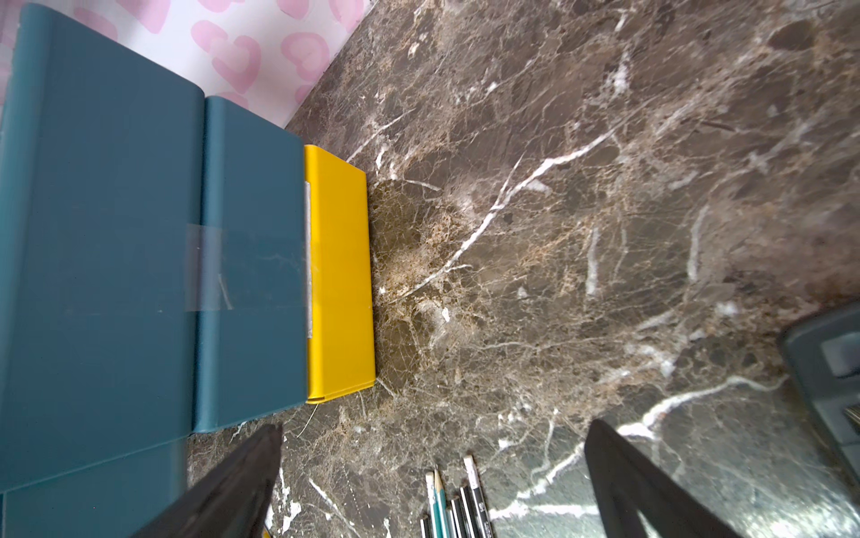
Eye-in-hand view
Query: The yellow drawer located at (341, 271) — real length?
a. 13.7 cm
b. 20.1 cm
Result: b.
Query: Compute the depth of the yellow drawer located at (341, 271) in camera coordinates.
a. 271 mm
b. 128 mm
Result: a.
